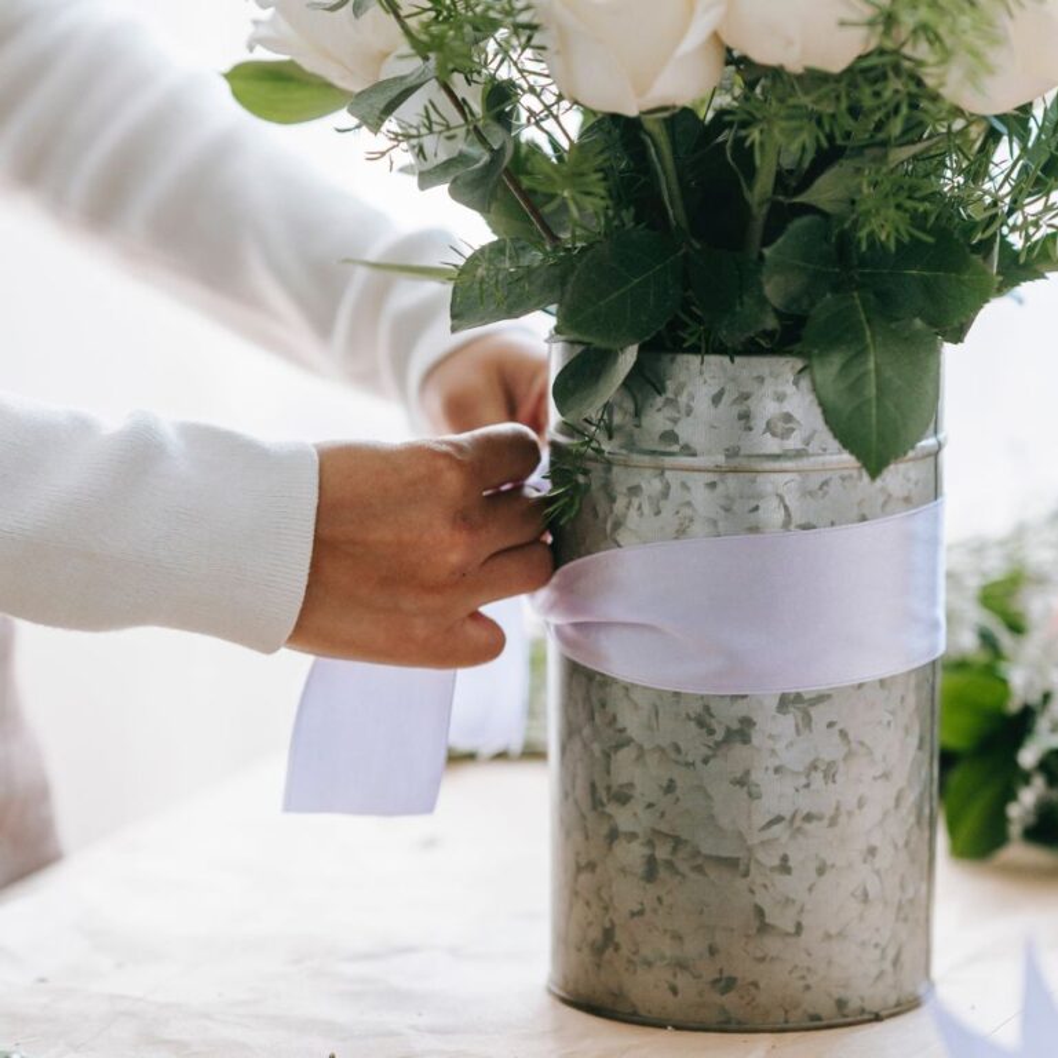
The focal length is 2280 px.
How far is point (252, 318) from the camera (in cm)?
108.9
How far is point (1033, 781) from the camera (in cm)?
96.4
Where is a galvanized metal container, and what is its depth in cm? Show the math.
Position in the image: (737, 780)
Edges: (725, 357), (748, 1029)
Size in the image = √((748 - 725)² + (1029 - 357)²) = 672 px
True size ≈ 22.5 cm
Depth = focal length × true size / size in the image = 2280 × 22.5 / 672 = 76.3 cm
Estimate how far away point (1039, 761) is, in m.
0.981
